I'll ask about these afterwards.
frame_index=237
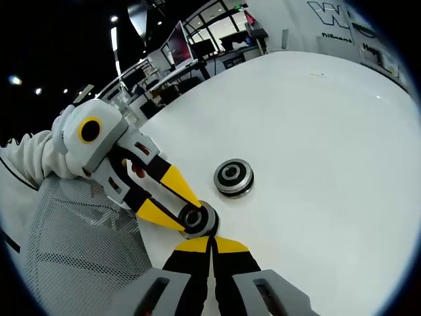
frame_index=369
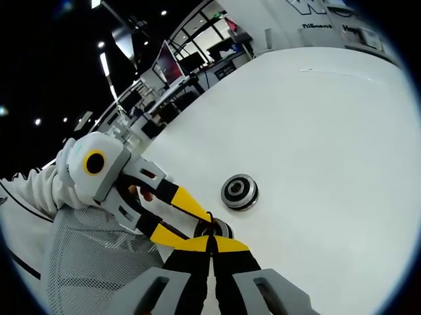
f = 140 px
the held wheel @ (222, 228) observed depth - 5.2 inches
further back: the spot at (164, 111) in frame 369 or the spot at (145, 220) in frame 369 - the spot at (164, 111) in frame 369
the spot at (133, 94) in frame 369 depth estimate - 100.4 inches
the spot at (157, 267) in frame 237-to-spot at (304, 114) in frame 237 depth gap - 2.3 inches
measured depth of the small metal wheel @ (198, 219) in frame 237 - 5.0 inches
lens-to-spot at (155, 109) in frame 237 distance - 115.0 inches
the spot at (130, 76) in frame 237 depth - 87.6 inches
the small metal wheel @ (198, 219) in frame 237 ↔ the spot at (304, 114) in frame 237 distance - 8.8 inches
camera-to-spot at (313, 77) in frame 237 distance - 9.9 inches
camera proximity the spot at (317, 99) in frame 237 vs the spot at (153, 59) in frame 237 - the spot at (317, 99) in frame 237
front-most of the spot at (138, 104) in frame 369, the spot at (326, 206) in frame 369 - the spot at (326, 206) in frame 369
